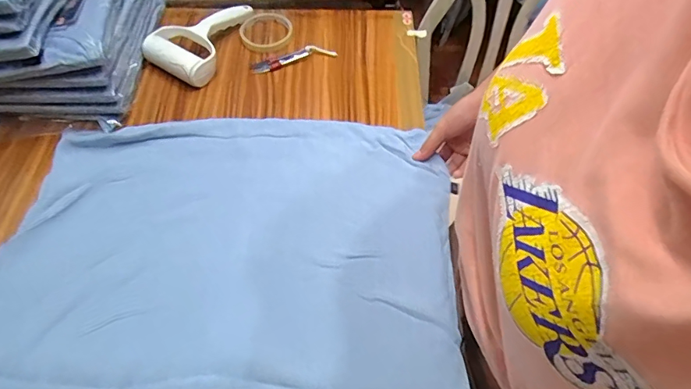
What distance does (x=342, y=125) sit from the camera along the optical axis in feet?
2.017

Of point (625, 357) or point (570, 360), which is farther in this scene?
point (570, 360)

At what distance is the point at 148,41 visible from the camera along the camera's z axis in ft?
2.156

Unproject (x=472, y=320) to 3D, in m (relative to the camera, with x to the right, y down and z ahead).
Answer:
(0.122, 0.123, 0.431)

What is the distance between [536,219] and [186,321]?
1.200 feet

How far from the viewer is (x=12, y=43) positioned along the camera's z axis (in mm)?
495

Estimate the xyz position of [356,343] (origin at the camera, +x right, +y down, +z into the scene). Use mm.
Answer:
(10, 155, 452)

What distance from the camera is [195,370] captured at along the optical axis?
42.5 centimetres

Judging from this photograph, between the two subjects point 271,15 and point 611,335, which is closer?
point 611,335

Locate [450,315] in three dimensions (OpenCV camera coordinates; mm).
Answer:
(111, 131, 475)

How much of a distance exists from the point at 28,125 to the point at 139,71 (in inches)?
6.88

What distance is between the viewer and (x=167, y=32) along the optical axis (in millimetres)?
676

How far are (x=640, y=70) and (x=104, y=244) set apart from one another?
52.6 centimetres

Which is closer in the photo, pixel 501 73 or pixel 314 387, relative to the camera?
pixel 501 73

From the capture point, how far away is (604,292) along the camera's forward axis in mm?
189

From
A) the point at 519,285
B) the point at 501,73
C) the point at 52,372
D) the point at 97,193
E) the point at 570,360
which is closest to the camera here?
the point at 570,360

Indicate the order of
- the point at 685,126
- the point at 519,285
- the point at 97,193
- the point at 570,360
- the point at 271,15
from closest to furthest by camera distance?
the point at 685,126 → the point at 570,360 → the point at 519,285 → the point at 97,193 → the point at 271,15

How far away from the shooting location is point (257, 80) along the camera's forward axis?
670mm

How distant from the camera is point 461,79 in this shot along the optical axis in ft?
3.963

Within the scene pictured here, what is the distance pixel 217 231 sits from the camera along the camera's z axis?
52.1cm

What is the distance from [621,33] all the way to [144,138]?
54.8 cm

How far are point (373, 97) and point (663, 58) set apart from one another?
0.482m

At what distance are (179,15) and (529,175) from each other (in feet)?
2.346
